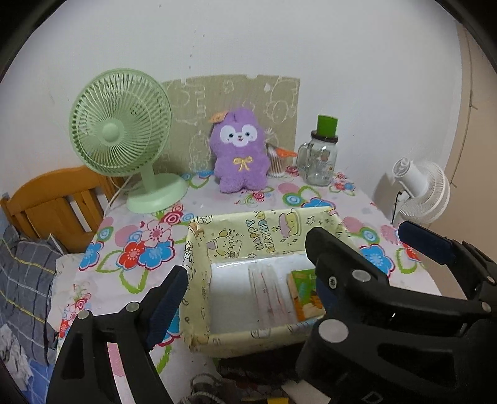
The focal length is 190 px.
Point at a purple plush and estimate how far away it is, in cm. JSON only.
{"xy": [239, 155], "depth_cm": 43.4}
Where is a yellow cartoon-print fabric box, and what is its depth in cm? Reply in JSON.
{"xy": [235, 242], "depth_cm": 26.5}
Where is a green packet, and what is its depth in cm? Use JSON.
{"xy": [303, 285], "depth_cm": 23.2}
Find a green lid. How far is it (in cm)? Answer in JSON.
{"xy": [327, 126], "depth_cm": 40.7}
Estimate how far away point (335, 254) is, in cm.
7.6
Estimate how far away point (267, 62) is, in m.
0.395
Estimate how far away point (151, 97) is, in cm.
24.3
